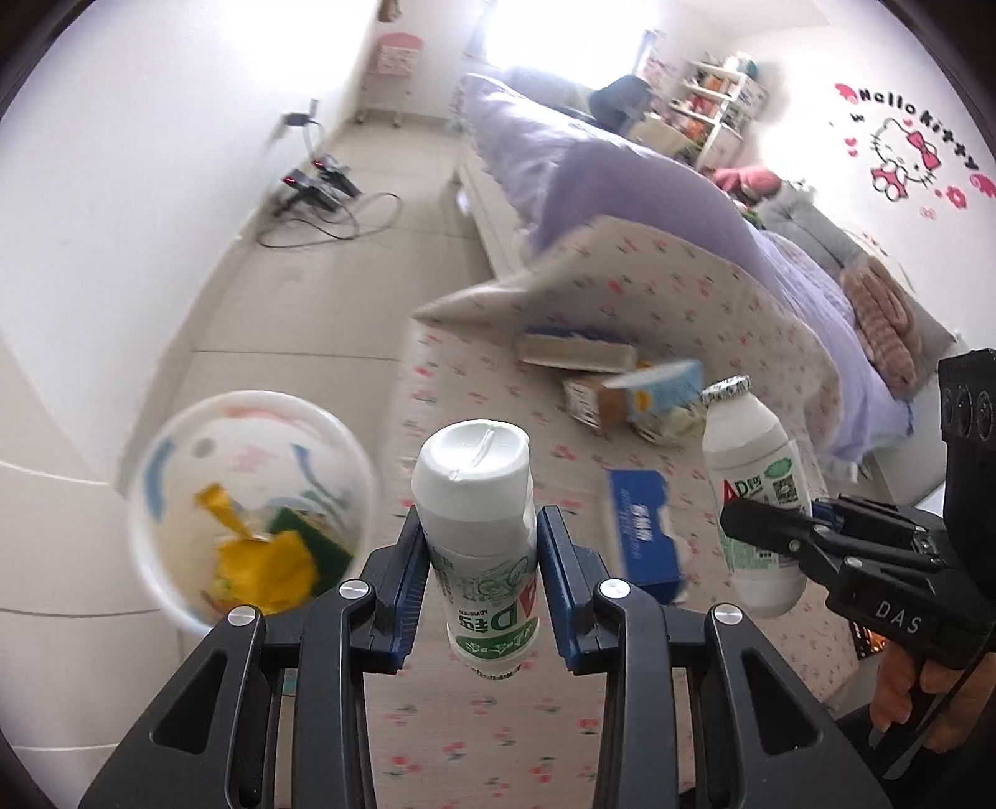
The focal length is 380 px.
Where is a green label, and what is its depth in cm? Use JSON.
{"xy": [496, 647], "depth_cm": 10.5}
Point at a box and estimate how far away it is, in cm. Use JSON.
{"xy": [641, 546], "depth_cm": 24.1}
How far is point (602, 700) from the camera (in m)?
0.189
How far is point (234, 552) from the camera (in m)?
0.216
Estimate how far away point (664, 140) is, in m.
2.066
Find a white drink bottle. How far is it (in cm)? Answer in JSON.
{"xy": [472, 481], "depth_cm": 8.2}
